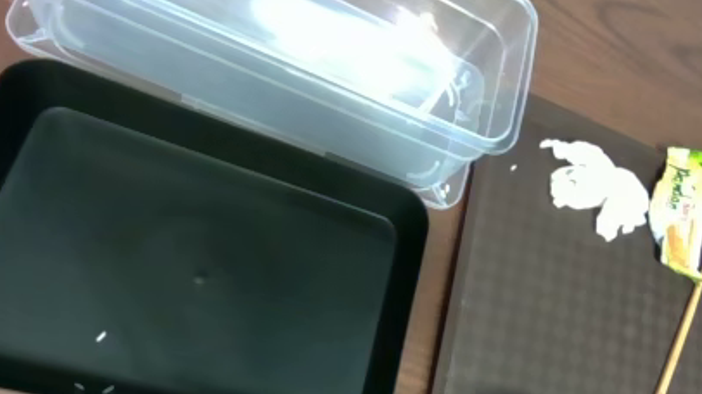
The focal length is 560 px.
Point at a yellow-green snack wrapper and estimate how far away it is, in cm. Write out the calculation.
Pixel: (683, 189)
Opposite edges: (673, 268), (687, 148)
Size in pixels = √((687 − 673)² + (268 − 148)²) = 121 px
Actual size ≈ 11.6 cm
Distance from the camera = focal length × actual size ÷ size in pixels = 560 × 11.6 ÷ 121 = 53.7 cm
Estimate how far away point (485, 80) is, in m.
0.441
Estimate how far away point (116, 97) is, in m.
0.352
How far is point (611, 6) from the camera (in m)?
0.578
